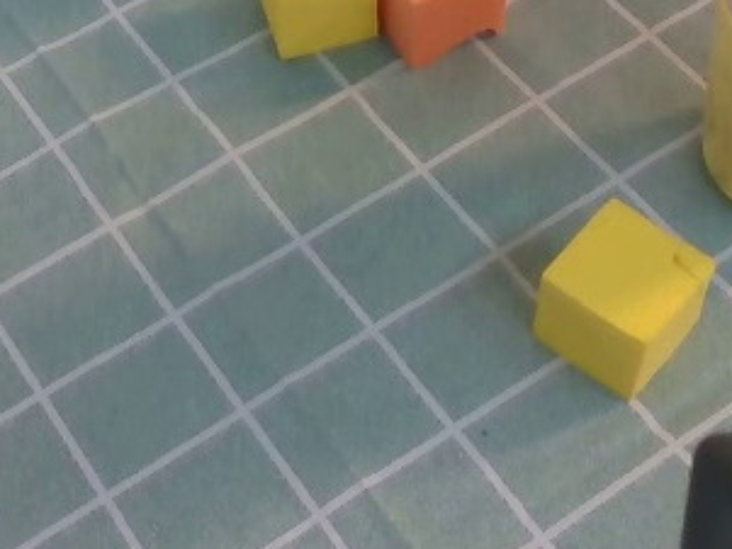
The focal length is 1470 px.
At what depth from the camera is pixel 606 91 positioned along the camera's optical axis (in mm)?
506

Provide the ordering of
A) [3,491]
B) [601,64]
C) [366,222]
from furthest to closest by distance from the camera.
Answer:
[601,64]
[366,222]
[3,491]

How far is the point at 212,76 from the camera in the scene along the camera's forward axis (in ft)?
1.68

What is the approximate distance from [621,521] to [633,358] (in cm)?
4.5

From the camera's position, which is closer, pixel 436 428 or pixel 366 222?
pixel 436 428

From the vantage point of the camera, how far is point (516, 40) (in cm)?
51.8

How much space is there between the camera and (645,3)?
1.724 ft

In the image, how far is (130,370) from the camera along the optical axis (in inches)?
17.82

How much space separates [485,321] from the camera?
460mm

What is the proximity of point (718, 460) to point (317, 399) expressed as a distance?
337mm

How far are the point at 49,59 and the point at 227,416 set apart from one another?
0.16 meters

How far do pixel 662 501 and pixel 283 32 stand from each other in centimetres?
19.6

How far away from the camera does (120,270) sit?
47.1cm

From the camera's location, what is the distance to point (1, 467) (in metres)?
0.44

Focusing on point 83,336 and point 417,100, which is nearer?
point 83,336

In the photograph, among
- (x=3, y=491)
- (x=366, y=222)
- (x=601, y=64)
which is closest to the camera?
(x=3, y=491)

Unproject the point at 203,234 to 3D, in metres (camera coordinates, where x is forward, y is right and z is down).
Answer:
(0.478, -0.053, -0.013)

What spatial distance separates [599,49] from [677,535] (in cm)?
17.4

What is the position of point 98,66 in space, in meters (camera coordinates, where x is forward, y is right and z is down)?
(0.515, -0.094, -0.073)

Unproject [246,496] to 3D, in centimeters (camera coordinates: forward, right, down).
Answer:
(43.2, -3.5, 6.4)

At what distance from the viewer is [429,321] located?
0.46 m

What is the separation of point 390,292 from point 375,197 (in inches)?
1.41

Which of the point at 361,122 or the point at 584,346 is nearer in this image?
the point at 584,346
